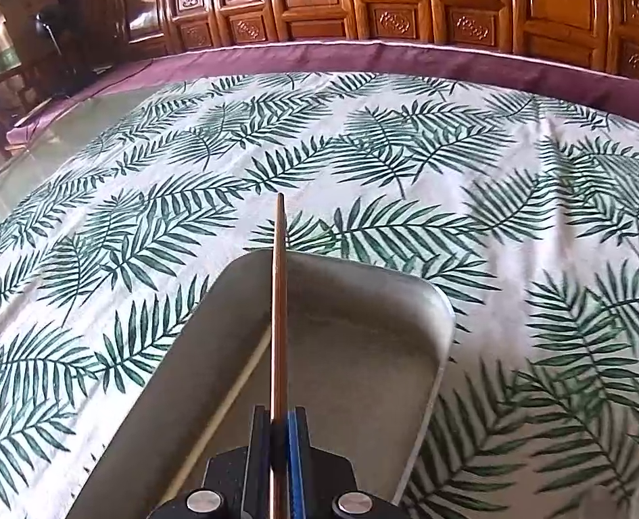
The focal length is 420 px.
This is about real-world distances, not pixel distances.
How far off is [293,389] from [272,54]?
1.076 m

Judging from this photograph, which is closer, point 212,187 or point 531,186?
point 531,186

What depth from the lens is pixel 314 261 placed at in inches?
8.62

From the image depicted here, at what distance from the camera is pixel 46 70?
1292 millimetres

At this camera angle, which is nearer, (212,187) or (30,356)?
(30,356)

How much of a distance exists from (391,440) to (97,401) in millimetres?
185

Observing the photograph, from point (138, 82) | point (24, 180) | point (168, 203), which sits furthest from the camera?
point (138, 82)

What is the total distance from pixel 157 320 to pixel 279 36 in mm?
1196

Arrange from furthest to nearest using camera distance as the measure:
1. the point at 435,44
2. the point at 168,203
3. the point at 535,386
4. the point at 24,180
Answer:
the point at 435,44
the point at 24,180
the point at 168,203
the point at 535,386

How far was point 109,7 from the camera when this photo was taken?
1.356m

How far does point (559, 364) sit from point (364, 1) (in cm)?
114.9

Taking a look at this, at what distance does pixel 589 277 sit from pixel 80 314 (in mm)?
383

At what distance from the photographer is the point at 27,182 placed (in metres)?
0.516

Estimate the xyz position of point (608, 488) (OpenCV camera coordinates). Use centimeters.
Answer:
(15.4, 10.9, 15.2)

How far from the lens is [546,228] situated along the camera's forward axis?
28.7 cm

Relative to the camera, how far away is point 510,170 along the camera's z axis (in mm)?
346

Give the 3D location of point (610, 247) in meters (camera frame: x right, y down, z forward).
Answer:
(0.226, -0.018, 0.266)

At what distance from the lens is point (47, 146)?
61.2 centimetres

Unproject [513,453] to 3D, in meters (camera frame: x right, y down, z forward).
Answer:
(0.101, 0.093, 0.177)

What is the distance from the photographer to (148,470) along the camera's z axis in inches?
6.77

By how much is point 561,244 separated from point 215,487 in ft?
0.942

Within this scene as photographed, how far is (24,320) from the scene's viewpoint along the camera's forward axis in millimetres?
295
